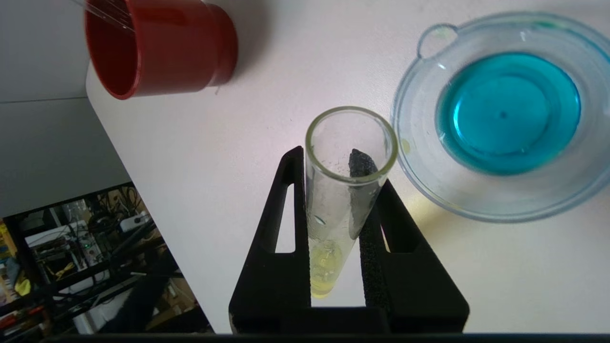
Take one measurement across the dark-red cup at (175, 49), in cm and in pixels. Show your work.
Actual span ~ 11.4 cm
Endpoints: (88, 49), (237, 49)
Span in the image = 237 - 88 = 149 px
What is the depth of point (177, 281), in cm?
233.3
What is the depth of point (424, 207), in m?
0.200
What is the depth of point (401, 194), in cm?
20.8
